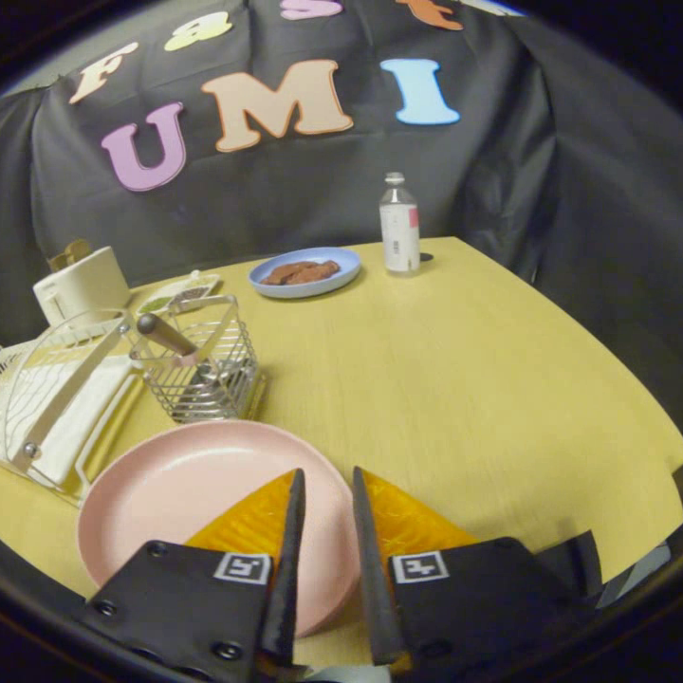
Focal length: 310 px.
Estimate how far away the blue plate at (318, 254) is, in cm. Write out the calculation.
True span ≈ 20.4 cm
Edge pixels: (250, 282), (360, 264)
Apparent span = √((360 − 250)² + (282 − 264)²) = 111 px
Depth = focal length × true span / apparent span = 310 × 20.4 / 111 = 57.0 cm
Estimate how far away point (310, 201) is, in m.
0.703
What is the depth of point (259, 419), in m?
0.301
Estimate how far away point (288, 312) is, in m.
0.459
